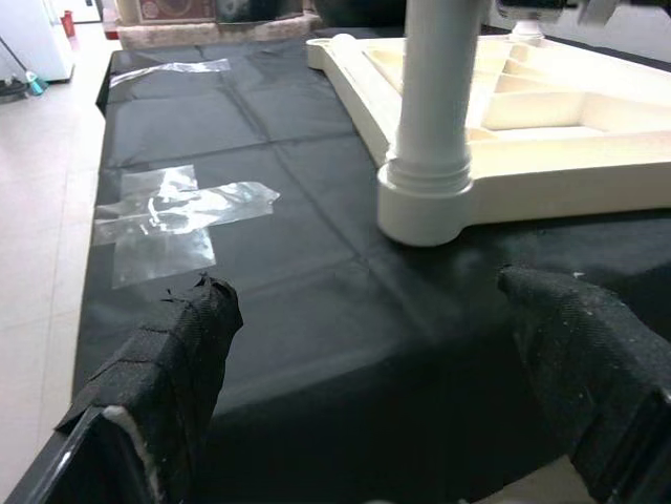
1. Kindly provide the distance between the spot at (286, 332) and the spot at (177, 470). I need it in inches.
5.0
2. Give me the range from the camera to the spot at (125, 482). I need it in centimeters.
6.2
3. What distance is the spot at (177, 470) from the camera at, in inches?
2.9
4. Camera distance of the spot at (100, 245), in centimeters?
26.4
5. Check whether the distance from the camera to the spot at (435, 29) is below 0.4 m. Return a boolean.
true
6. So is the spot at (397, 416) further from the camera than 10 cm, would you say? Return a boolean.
true
